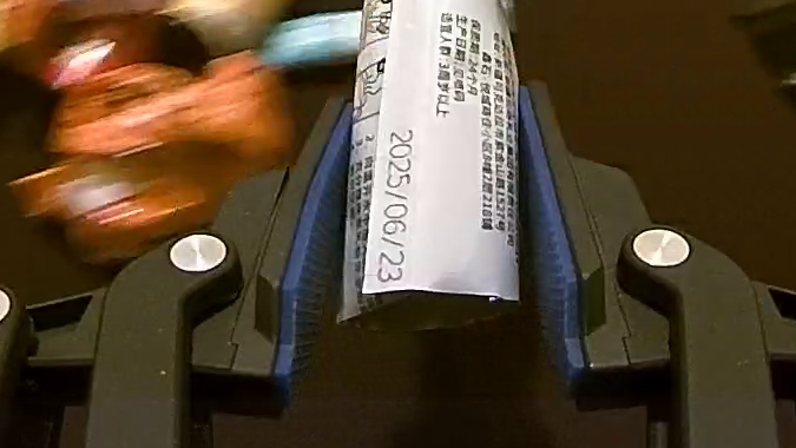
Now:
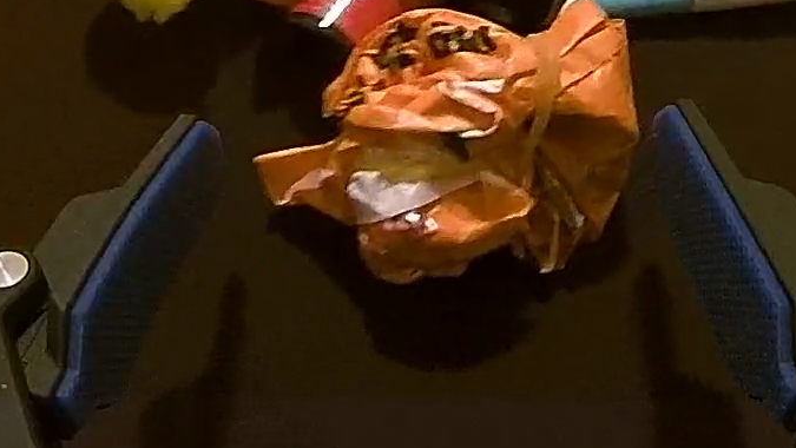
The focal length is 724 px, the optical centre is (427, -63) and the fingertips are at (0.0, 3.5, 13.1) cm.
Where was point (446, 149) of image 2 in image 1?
[115, 164]
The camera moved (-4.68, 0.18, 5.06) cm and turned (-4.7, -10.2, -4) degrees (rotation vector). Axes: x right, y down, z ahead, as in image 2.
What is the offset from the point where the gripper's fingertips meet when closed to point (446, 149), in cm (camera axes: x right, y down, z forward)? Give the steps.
In image 1: (115, 164)
Lens distortion: too large to triangulate
Depth ≈ 10.6 cm
Right of the camera = (x - centre x) · depth / focal length = (446 - 427) · 10.6 / 724 = 0.3 cm
Down from the camera = (y - centre y) · depth / focal length = (149 - (-63)) · 10.6 / 724 = 3.1 cm
Offset = (right, down, depth) - fingertips = (0.3, 3.1, 10.6) - (0.0, 3.5, 13.1) = (0.3, -0.4, -2.5) cm
Between the fingers? yes
